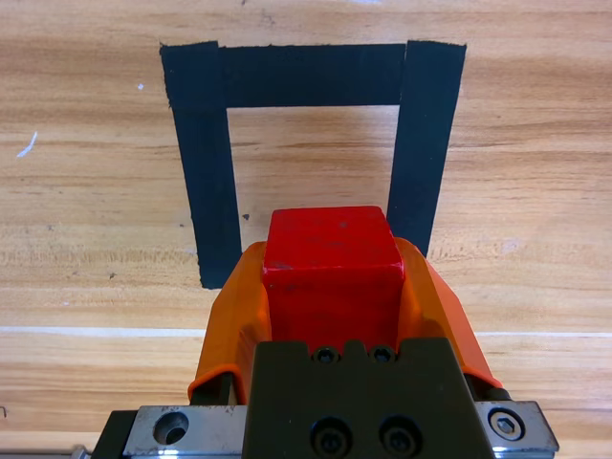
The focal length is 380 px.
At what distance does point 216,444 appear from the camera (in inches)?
2.84

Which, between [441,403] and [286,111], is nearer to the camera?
[441,403]

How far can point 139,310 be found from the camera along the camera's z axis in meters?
0.186

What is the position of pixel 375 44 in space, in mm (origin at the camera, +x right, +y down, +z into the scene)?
(23, -63, 124)

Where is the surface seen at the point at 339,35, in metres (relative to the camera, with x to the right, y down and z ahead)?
(0.011, -0.065, 0.123)

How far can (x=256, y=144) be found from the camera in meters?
0.142

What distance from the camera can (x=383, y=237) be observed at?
11.9 cm

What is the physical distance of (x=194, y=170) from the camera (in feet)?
0.487

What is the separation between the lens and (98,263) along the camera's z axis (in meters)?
0.172

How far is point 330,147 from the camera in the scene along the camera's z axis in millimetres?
143

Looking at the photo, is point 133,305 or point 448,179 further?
point 133,305

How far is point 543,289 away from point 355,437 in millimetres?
153

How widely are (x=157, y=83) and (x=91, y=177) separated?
0.049 metres

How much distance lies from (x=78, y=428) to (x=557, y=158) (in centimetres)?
30.1

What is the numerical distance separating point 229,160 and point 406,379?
10.5 cm

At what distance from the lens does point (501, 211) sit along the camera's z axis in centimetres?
15.5

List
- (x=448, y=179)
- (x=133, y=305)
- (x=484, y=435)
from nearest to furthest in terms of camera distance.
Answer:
(x=484, y=435)
(x=448, y=179)
(x=133, y=305)

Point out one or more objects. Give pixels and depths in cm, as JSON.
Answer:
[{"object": "red cube", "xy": [331, 268], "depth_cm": 10.8}]
